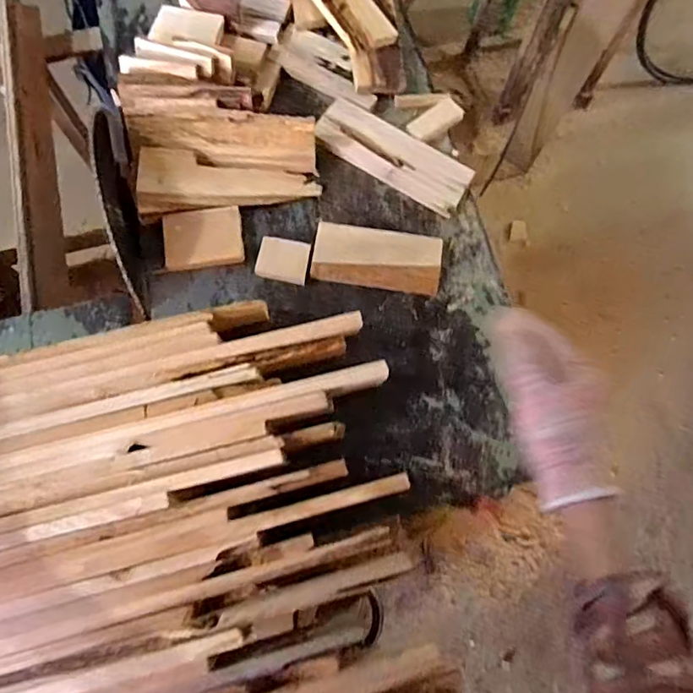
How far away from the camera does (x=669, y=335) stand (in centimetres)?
140.2

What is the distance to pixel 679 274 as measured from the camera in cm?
139.1

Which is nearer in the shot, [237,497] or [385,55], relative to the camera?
[237,497]

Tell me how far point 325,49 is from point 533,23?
867 mm

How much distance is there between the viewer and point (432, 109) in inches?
25.86

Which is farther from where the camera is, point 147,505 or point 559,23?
point 559,23

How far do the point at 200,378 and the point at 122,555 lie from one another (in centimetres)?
17.0

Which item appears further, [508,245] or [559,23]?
[508,245]

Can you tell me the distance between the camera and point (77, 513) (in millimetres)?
460

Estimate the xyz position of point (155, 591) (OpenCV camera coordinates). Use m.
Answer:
(-0.168, 0.214, 0.450)

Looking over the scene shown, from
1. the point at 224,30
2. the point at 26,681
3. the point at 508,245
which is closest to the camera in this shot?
the point at 26,681

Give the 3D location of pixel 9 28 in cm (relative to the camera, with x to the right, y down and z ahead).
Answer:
(-48.4, -45.7, 73.9)

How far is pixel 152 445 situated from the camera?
48.0 cm

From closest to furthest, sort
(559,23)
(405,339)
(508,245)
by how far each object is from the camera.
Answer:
1. (405,339)
2. (559,23)
3. (508,245)

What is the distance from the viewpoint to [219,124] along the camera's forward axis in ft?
1.979

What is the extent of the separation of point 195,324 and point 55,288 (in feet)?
0.904

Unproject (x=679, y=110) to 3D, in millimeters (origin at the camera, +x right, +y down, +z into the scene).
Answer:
(1105, -783, 1702)

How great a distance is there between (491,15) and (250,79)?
3.988 feet

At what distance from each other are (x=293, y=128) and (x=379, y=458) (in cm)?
39.3

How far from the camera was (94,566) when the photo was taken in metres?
0.450

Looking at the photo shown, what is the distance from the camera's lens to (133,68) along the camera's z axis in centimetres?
61.5

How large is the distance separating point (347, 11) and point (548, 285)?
0.972 meters

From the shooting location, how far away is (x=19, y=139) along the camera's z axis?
2.283 ft
